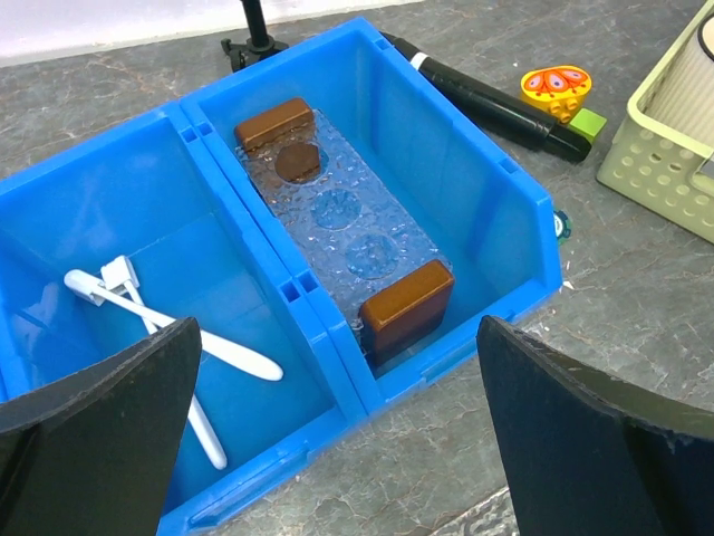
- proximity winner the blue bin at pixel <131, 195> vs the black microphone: blue bin
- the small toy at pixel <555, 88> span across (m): 0.05
